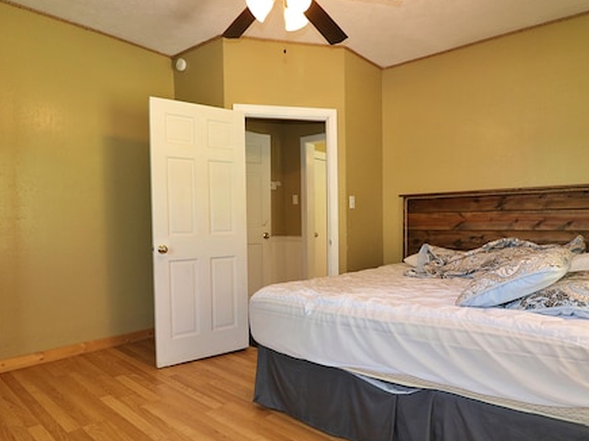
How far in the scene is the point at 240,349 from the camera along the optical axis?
3.43 m

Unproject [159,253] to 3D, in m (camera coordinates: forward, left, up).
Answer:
(3.07, 0.99, -0.25)

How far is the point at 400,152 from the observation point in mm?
3951

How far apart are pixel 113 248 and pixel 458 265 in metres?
2.87

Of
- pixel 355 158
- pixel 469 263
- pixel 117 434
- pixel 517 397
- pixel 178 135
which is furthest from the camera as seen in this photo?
pixel 355 158

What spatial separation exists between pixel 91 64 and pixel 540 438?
3.93m

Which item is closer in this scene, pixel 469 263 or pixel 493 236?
pixel 469 263

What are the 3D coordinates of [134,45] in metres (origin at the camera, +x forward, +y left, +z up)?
(3.79, 1.41, 1.55)

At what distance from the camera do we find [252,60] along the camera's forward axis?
11.5 feet

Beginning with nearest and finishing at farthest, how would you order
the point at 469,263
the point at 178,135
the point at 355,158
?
1. the point at 469,263
2. the point at 178,135
3. the point at 355,158

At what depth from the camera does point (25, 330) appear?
124 inches

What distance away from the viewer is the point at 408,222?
3.81m

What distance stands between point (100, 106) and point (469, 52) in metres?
3.19

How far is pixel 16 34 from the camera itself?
3176 mm

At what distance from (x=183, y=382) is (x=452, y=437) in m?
1.85

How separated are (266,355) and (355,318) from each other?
731 millimetres

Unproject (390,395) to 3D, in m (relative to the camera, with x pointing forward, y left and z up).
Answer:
(1.73, -0.43, -0.77)

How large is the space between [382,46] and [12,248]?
336cm

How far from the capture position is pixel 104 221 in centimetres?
361

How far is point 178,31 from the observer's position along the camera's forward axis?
348 centimetres

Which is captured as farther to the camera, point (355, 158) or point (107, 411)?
point (355, 158)

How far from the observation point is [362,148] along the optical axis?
3826 mm

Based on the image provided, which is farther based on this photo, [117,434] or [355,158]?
[355,158]
